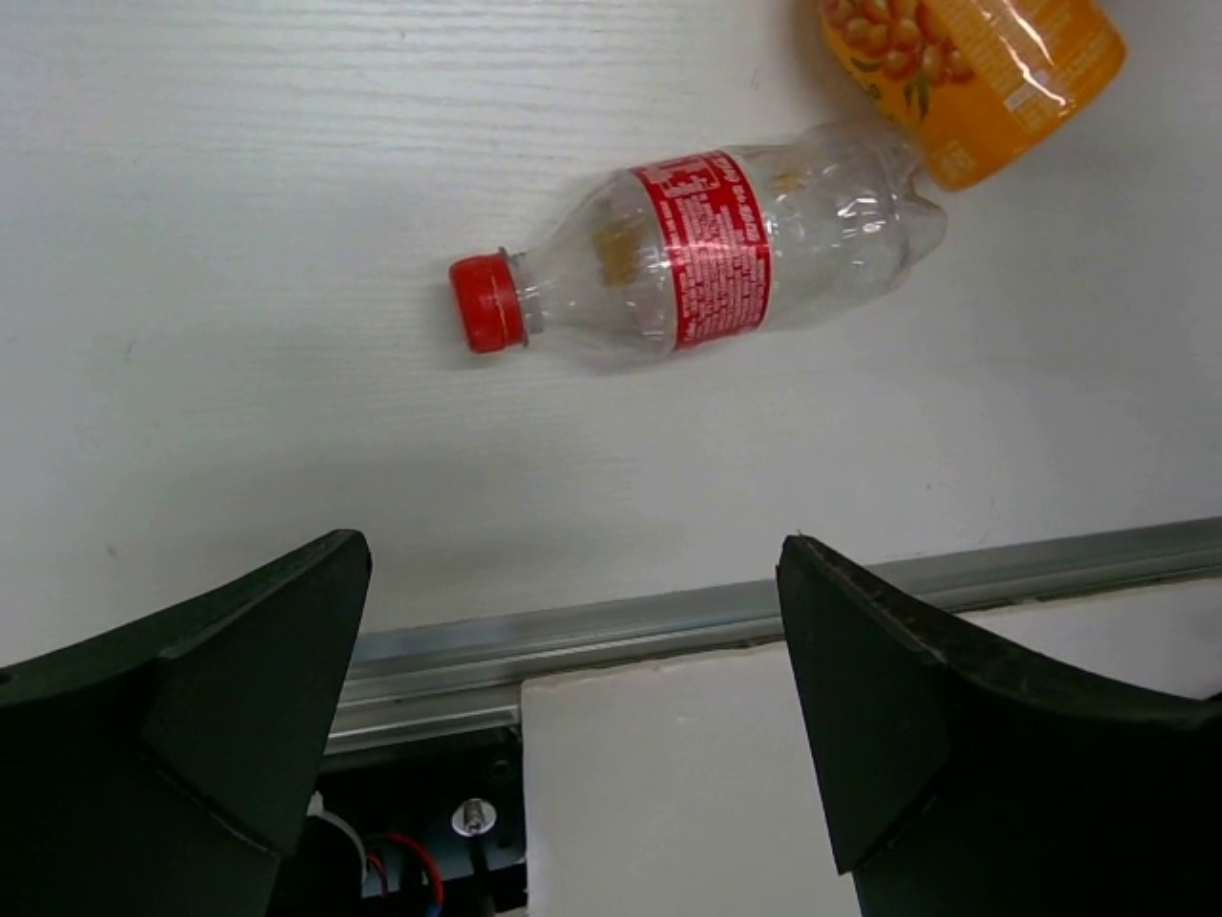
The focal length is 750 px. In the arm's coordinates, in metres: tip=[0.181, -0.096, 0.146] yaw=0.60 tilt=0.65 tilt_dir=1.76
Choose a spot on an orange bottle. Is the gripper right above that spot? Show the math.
Orange bottle: pixel (982, 77)
Going straight down, the gripper lands at: (477, 406)
Error right in the image ≈ 0.144 m
Error up in the image ≈ 0.105 m
Image right, in the arm's axes = (cos(yaw), sin(yaw)) = (cos(0.60), sin(0.60)) = (0.825, 0.565)
Image up, in the arm's axes = (-sin(yaw), cos(yaw)) = (-0.565, 0.825)
Move = error right × image right + error up × image up = 0.144 × (0.825, 0.565) + 0.105 × (-0.565, 0.825) = (0.059, 0.168) m
New position = tip + move = (0.181, -0.096) + (0.059, 0.168) = (0.240, 0.072) m
Length of the move = √(0.059² + 0.168²) = 0.178 m
Lined up (within 0.02 m)? 0.178 ≥ 0.02, so no
